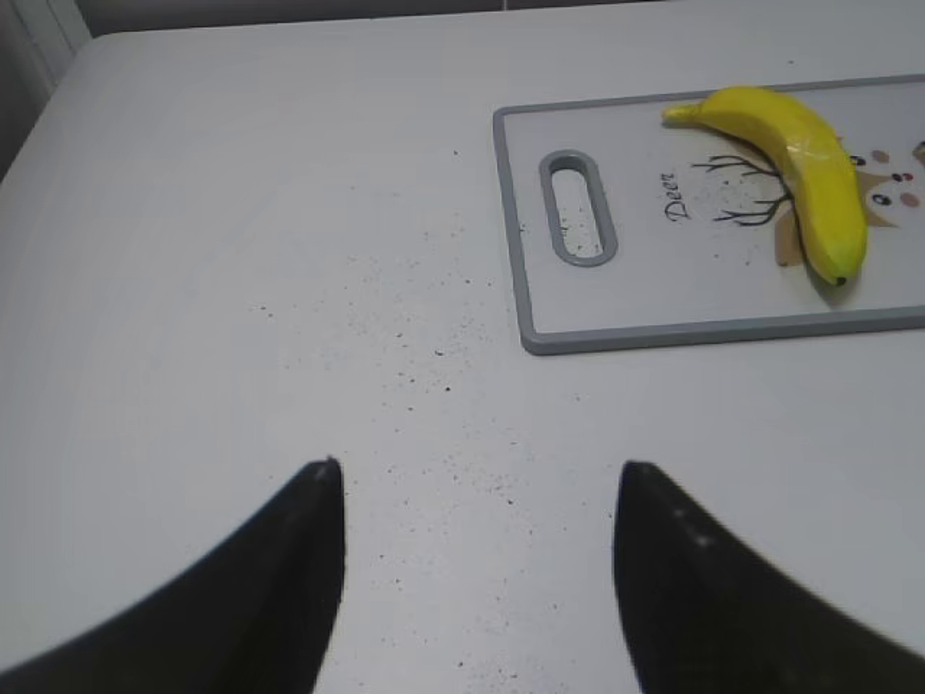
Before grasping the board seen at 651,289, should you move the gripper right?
Yes.
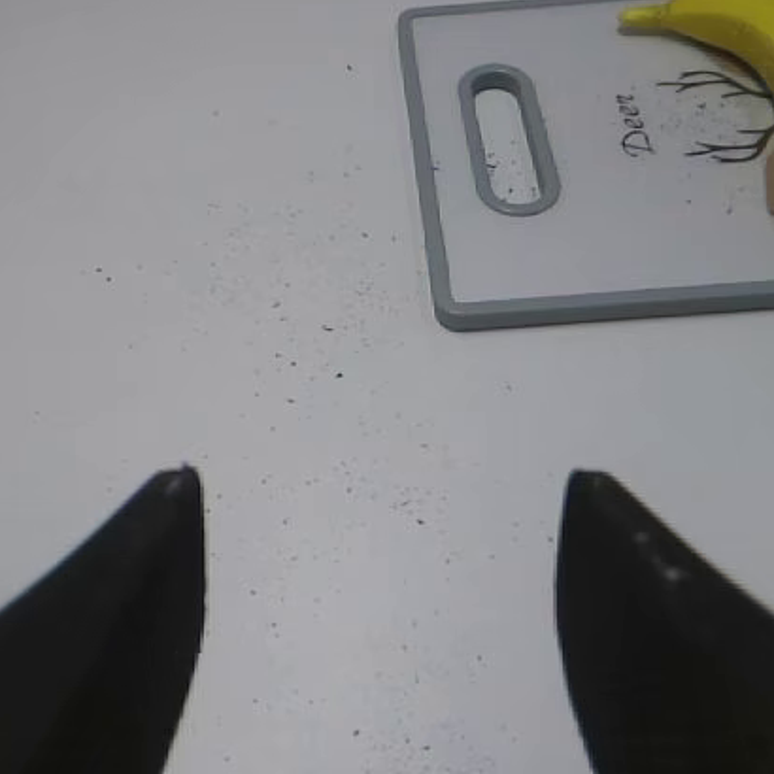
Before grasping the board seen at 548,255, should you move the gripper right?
Yes.
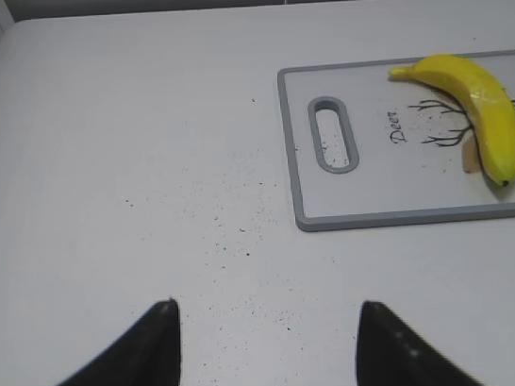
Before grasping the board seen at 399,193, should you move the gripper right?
Yes.
